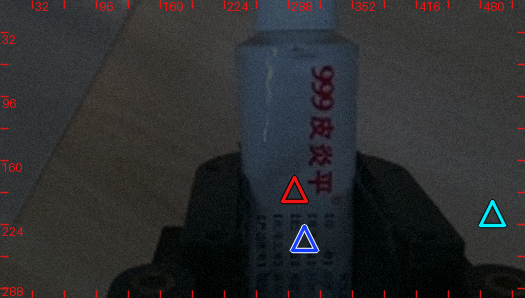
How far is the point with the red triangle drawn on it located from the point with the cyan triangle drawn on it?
approximately 10 centimetres

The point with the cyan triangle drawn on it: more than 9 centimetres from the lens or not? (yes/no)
yes

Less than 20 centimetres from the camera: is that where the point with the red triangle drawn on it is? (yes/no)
yes

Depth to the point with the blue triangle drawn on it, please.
approximately 9 centimetres

